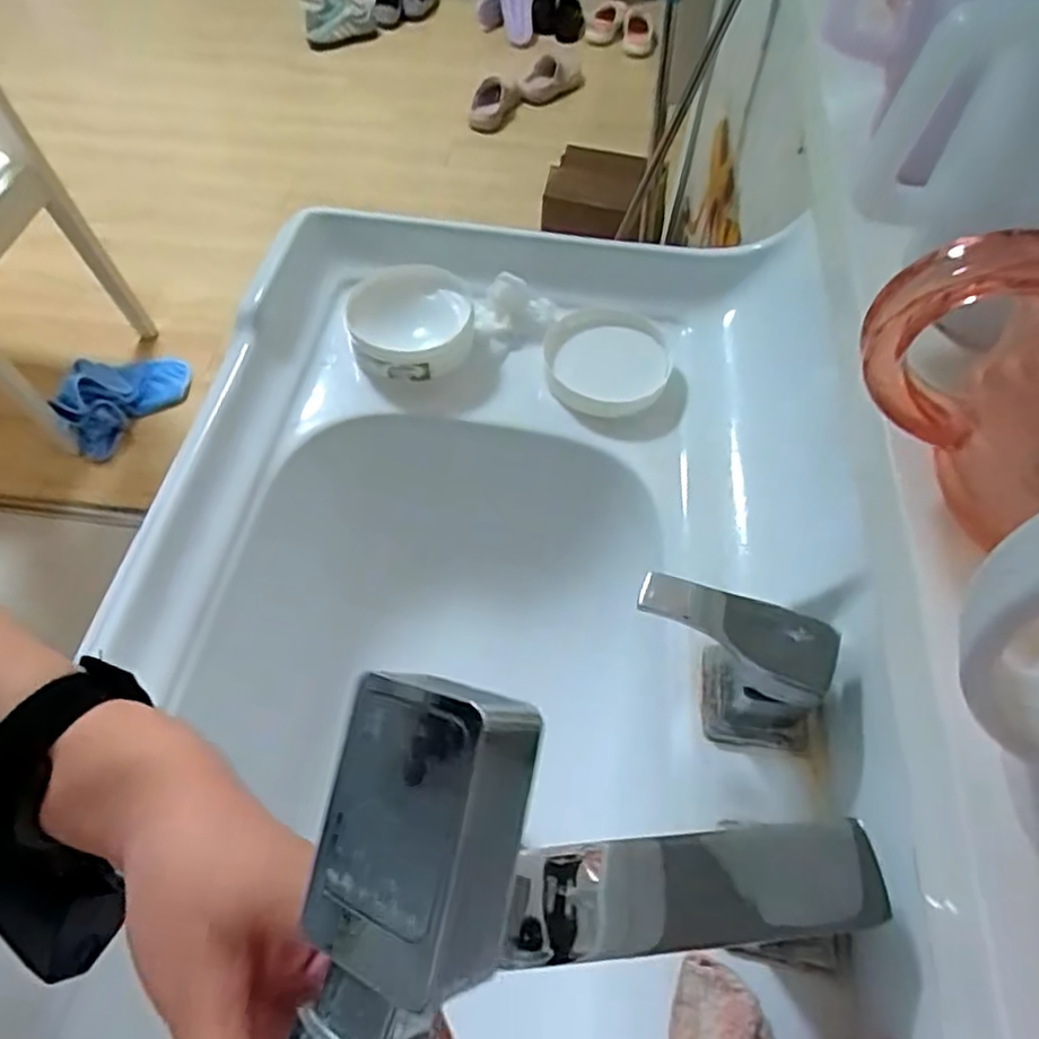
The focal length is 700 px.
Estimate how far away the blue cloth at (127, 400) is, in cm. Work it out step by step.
Opposite edges: (49, 401), (184, 401)
Real size ~ 28.1 cm
Apparent size = 184 - 49 = 135 px
Distance from the camera = focal length * real size / apparent size = 700 * 28.1 / 135 = 145.7 cm
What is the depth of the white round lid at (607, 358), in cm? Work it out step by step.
Opposite edges: (544, 364), (671, 364)
Real size ~ 10.4 cm
Apparent size = 671 - 544 = 127 px
Distance from the camera = focal length * real size / apparent size = 700 * 10.4 / 127 = 57.3 cm
